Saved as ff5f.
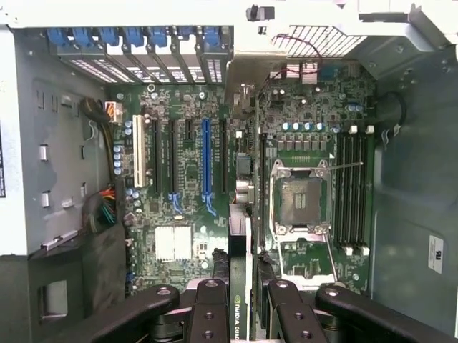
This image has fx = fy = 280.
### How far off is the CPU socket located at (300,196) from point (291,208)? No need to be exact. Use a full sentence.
The segment joining point (291,208) and the CPU socket located at (300,196) has a length of 19 mm.

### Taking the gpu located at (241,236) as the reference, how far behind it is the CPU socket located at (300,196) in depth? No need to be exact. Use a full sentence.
Compared with the gpu located at (241,236), the CPU socket located at (300,196) is farther from the lens by 219 mm.

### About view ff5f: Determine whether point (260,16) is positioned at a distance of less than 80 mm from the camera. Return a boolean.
false

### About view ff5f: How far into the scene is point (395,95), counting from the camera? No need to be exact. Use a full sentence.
From where the picture was taken, point (395,95) is about 296 mm away.

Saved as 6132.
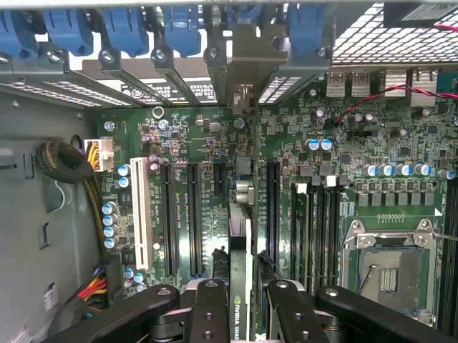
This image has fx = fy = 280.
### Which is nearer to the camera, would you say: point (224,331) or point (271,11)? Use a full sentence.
Checking point (224,331) against point (271,11), the one with less depth is point (224,331).

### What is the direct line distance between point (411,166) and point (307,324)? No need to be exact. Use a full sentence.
The Euclidean distance from point (411,166) to point (307,324) measures 191 mm.

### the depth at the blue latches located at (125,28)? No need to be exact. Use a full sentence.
The depth of the blue latches located at (125,28) is 92 mm.

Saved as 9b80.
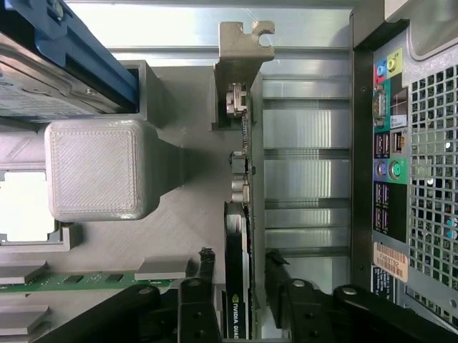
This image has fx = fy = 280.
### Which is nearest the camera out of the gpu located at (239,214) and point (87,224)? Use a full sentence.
Between the gpu located at (239,214) and point (87,224), the one more in the foreground is the gpu located at (239,214).

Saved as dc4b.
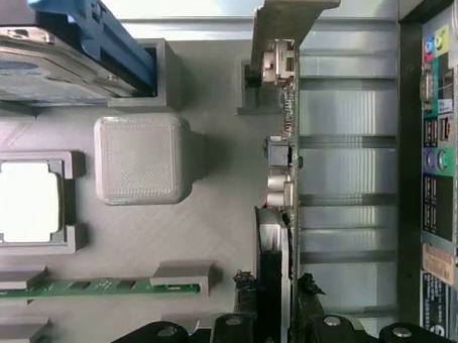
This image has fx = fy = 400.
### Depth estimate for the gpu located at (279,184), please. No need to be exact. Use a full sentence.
Measured from the camera, the gpu located at (279,184) is 151 mm away.

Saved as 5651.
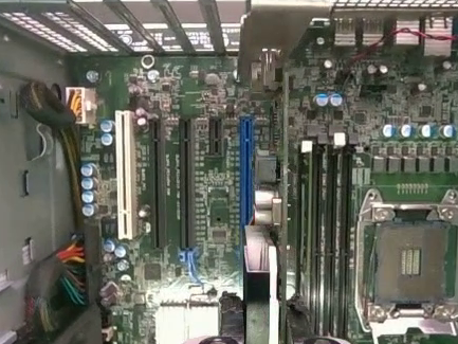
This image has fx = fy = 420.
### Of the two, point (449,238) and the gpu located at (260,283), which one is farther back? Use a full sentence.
Comparing point (449,238) with the gpu located at (260,283), the object at greater depth is point (449,238).

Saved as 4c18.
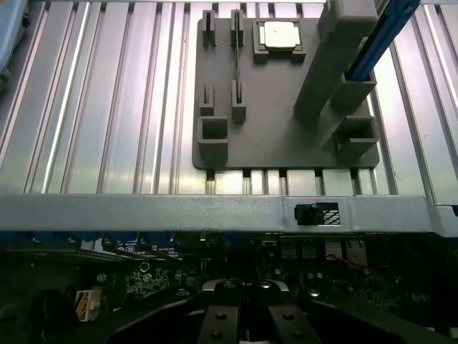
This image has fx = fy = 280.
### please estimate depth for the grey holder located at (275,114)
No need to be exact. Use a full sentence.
The camera sees the grey holder located at (275,114) at a depth of 332 mm.

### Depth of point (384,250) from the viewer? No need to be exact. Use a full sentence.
The depth of point (384,250) is 259 mm.

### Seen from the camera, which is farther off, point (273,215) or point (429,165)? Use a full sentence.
From the camera's viewpoint, the farther of point (273,215) and point (429,165) is point (429,165).

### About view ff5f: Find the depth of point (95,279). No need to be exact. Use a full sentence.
The camera's distance to point (95,279) comes out to 264 mm.

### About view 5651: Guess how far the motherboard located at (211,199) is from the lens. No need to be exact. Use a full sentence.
The motherboard located at (211,199) has a depth from the camera of 291 mm.

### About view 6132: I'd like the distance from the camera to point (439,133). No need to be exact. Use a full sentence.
The range from the camera to point (439,133) is 217 mm.

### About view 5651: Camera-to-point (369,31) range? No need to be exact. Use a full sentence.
The camera sees point (369,31) at a depth of 264 mm.

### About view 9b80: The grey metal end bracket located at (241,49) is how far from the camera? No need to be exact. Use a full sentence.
Measured from the camera, the grey metal end bracket located at (241,49) is 95 mm away.

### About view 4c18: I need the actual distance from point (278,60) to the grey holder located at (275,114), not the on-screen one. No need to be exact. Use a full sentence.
distance from point (278,60) to the grey holder located at (275,114) is roughly 80 mm

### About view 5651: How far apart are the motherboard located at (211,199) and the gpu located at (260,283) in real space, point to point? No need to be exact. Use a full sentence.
The vector from the motherboard located at (211,199) to the gpu located at (260,283) has a length of 164 mm.

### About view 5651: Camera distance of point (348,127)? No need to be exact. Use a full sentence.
Looking through the camera, point (348,127) is about 284 mm away.

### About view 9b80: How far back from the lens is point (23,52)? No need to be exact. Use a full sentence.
The depth of point (23,52) is 85 mm.

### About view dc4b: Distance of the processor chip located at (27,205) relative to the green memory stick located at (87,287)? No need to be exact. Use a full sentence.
The Euclidean distance from the green memory stick located at (87,287) to the processor chip located at (27,205) measures 64 mm.

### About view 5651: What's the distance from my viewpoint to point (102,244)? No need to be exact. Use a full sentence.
The depth of point (102,244) is 292 mm.

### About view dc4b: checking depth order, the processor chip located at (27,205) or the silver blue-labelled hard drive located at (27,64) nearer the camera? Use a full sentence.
Of the processor chip located at (27,205) and the silver blue-labelled hard drive located at (27,64), nearest the camera position is the silver blue-labelled hard drive.

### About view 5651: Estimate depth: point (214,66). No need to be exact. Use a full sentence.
Point (214,66) lies at roughly 287 mm from the camera.

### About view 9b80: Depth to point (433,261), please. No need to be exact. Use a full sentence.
The image puts point (433,261) at a depth of 152 mm.

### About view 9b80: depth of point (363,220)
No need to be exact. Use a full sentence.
The image puts point (363,220) at a depth of 211 mm.

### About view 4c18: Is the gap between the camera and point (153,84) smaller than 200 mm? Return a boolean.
false

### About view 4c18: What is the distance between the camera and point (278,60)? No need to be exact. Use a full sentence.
Point (278,60) has a depth from the camera of 359 mm.

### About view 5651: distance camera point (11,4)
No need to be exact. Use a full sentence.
The distance between the lens and point (11,4) is 184 mm.

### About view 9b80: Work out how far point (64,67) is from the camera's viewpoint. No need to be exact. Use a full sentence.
From the lens, point (64,67) is about 100 mm away.

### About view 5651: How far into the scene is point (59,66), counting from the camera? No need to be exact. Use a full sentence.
Point (59,66) sits 280 mm from the camera.

